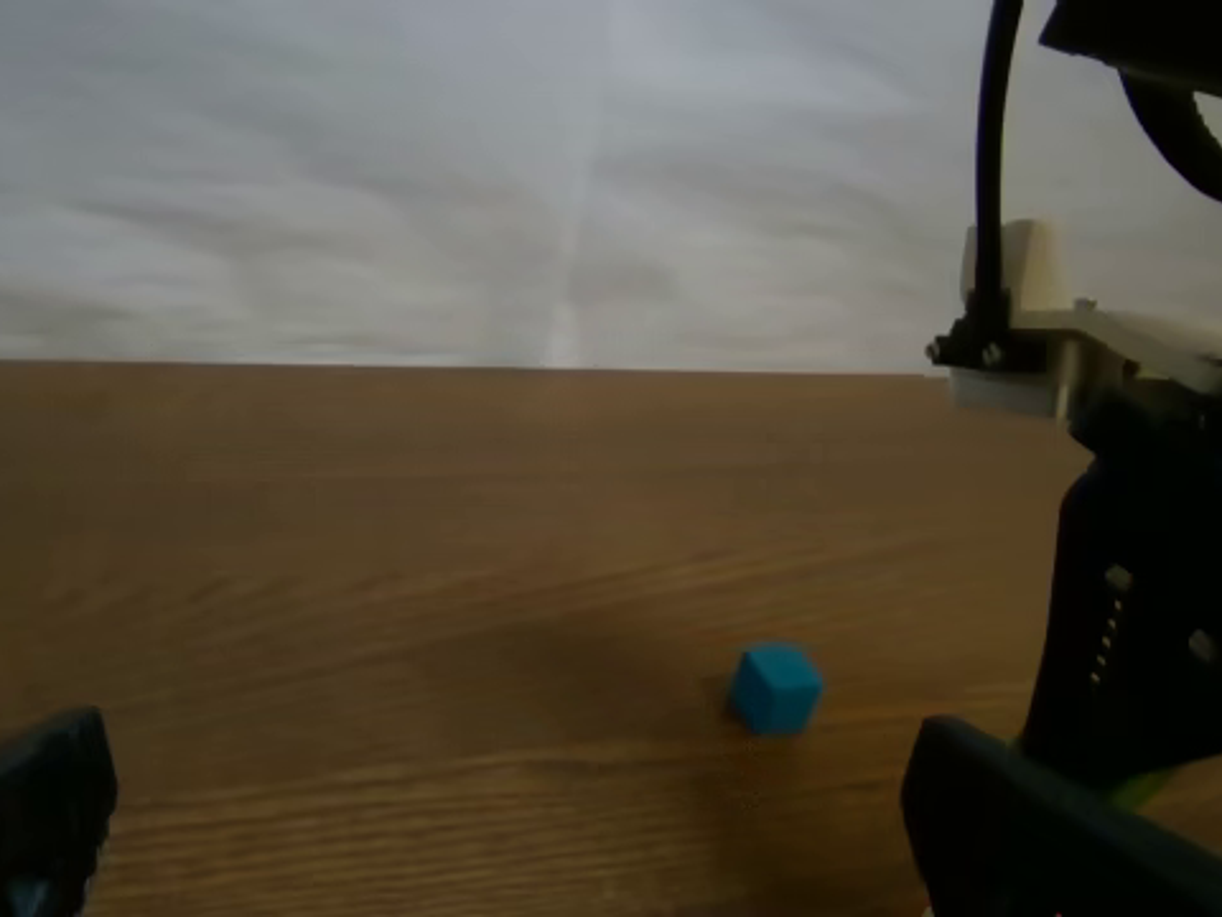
(1) Would you say the blue cube is wider than 7 centimeters? Return JSON.
Solution: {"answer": false}
(2) How far away from the viewer does the blue cube sit? (in cm) Return JSON.
Solution: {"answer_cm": 35.0}
